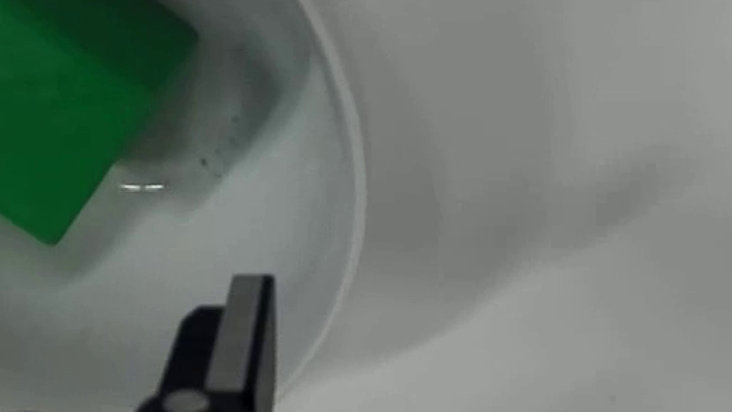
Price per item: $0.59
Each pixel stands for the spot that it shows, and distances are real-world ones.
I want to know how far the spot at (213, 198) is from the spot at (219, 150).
1.4 centimeters
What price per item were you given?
$0.59
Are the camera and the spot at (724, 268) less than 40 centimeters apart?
yes
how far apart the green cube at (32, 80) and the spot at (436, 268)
13.1 centimeters
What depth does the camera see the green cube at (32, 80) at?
22.0 centimeters
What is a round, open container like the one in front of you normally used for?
It is normally used for holding things.
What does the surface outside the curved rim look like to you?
A plain, pale white surface
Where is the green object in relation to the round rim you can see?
The green block is inside the round white container.
